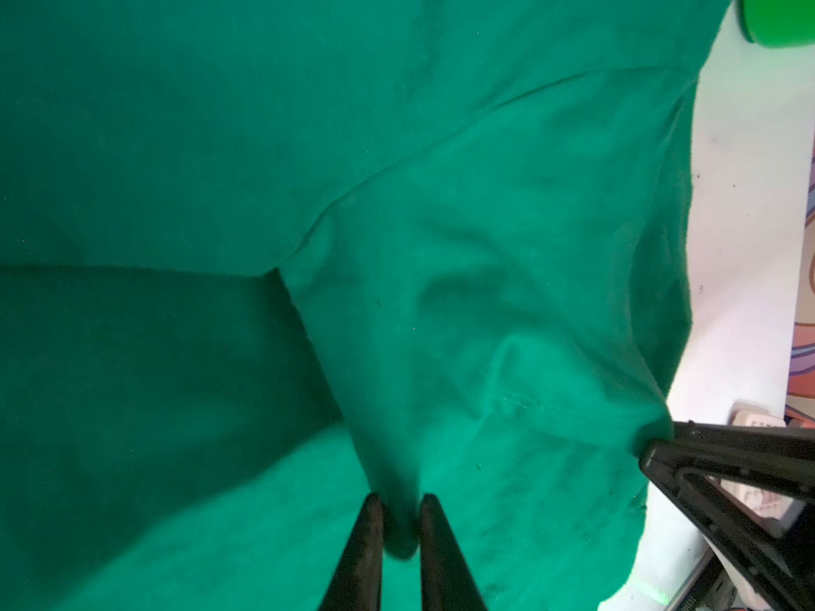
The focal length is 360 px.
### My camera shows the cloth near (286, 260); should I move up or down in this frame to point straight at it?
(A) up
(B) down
(A) up

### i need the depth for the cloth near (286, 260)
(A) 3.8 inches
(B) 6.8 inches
(A) 3.8 inches

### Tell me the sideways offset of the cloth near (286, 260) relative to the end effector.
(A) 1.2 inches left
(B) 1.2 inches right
(A) 1.2 inches left

